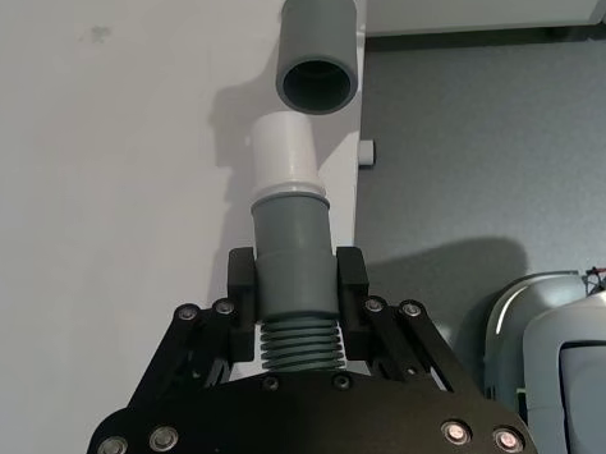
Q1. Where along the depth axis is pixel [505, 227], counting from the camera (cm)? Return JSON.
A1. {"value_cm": 105.5}

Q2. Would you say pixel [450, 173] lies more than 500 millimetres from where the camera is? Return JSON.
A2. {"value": true}

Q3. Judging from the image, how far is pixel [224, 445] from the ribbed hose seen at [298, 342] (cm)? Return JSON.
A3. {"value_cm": 5.3}

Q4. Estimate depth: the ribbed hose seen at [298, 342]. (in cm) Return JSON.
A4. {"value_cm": 15.7}

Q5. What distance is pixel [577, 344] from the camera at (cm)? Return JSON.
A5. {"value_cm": 65.8}

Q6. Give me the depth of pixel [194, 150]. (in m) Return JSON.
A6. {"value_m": 0.294}

